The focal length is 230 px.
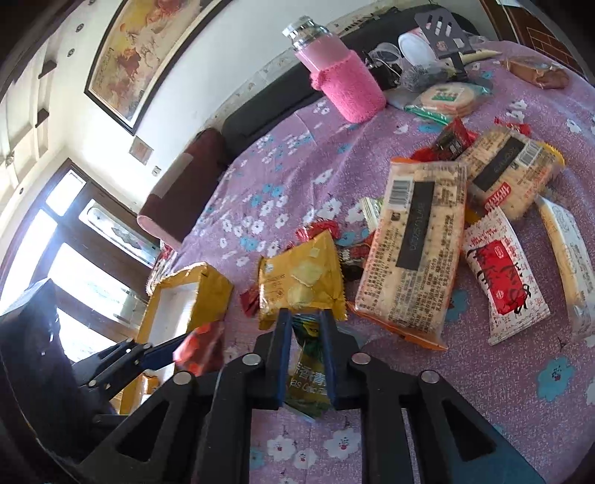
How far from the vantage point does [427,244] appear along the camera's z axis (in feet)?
0.390

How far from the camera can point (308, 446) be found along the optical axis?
0.117m

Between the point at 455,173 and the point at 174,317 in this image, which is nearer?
the point at 455,173

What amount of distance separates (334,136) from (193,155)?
153.7 centimetres

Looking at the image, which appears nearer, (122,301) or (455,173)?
(455,173)

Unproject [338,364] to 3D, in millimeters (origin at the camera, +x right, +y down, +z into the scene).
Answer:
(14, 42, 81)

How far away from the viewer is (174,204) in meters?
1.296

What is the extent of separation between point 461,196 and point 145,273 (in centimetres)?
357.5

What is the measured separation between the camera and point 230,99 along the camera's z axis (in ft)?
4.703

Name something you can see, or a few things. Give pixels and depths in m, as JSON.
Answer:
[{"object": "green packet", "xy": [308, 379], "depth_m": 0.117}]

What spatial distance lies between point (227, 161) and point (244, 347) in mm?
1781

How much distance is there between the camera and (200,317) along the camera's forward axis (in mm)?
230

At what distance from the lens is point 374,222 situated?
179mm

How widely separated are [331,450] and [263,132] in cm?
164.2

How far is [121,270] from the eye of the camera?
245.2 cm

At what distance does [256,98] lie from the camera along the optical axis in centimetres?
128.4

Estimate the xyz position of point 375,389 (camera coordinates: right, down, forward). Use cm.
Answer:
(2.4, 4.4, 6.4)
